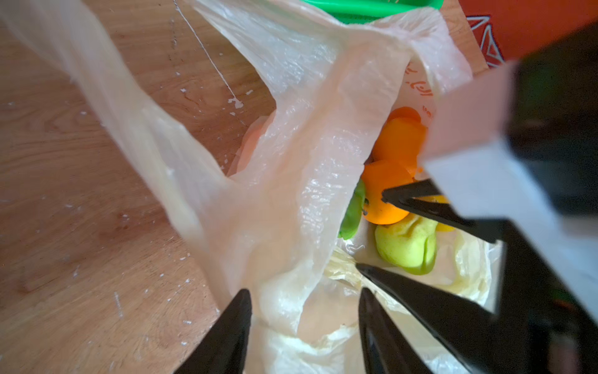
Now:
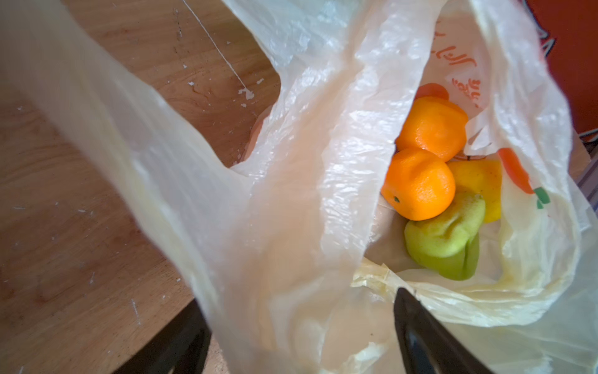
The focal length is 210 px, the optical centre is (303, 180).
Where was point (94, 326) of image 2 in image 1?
[75, 317]
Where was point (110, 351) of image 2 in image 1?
[90, 341]
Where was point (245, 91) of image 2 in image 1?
[234, 100]
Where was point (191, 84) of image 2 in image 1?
[183, 91]
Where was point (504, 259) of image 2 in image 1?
[457, 264]
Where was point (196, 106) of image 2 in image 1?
[187, 112]
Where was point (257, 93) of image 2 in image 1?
[245, 103]
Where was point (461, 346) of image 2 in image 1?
on the gripper
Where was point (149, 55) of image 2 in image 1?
[143, 61]
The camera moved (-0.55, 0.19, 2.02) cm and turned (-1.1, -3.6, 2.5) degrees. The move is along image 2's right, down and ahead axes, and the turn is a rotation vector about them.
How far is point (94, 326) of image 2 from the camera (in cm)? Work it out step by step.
Match in image 1: (75, 317)
Lens distortion: small, but non-square pixels can throw off triangulation
Depth by eye: about 16.8 cm
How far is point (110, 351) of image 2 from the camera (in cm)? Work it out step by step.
Match in image 1: (90, 341)
Lens distortion: small, but non-square pixels can throw off triangulation
Depth by eye: about 16.9 cm
